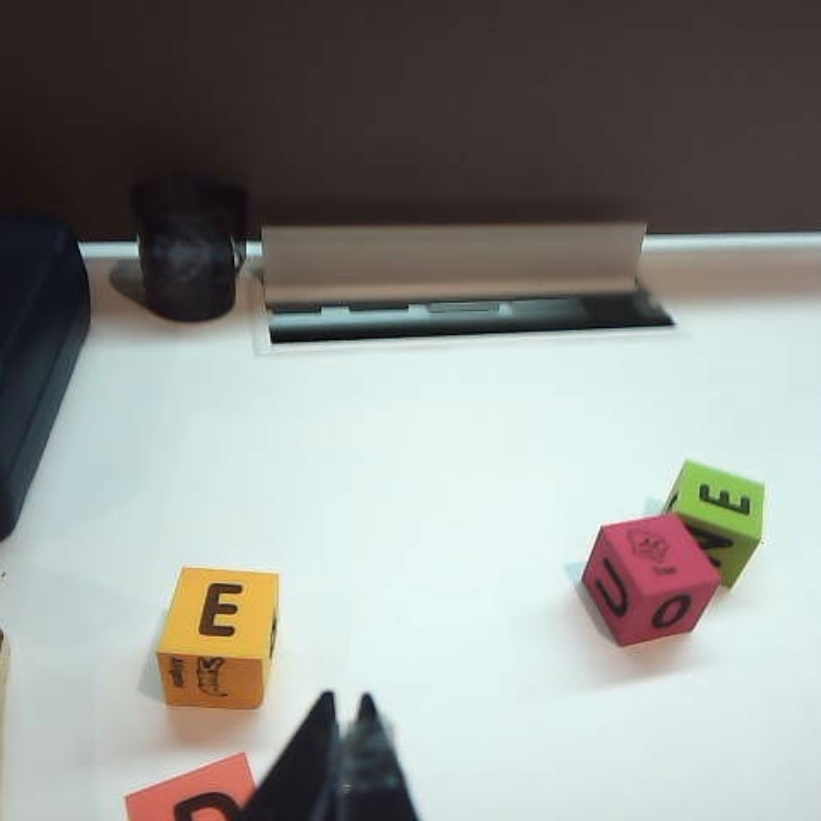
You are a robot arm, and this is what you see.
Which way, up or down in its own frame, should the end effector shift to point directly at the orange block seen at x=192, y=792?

down

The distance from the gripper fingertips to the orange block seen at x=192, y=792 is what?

26.7cm

